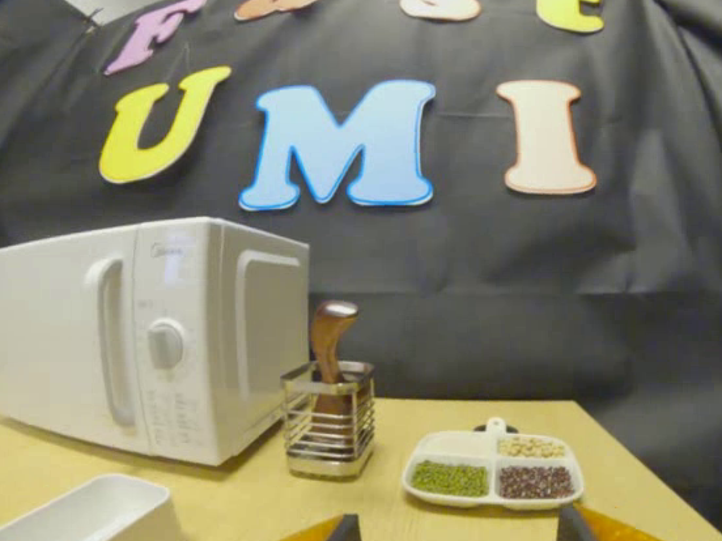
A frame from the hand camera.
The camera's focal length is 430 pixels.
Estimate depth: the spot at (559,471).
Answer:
roughly 12.5 inches
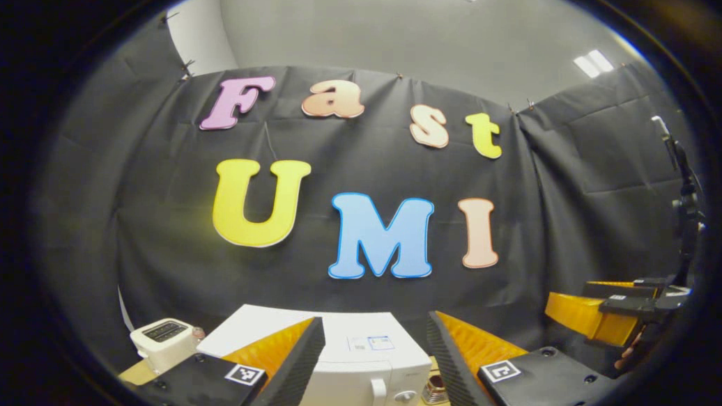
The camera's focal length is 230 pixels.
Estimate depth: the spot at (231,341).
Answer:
roughly 11.6 inches
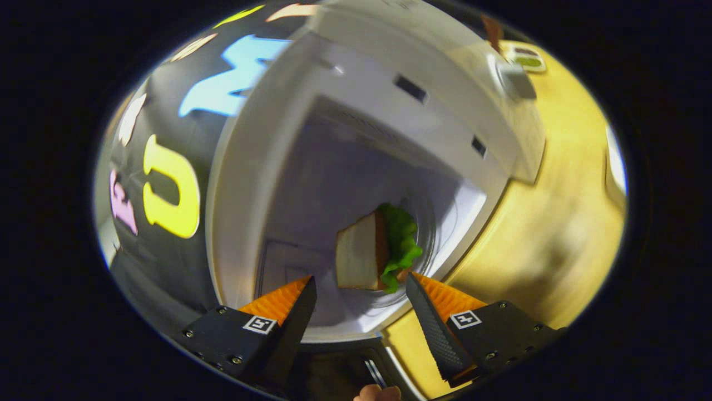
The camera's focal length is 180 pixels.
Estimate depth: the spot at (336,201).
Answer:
roughly 15.8 inches
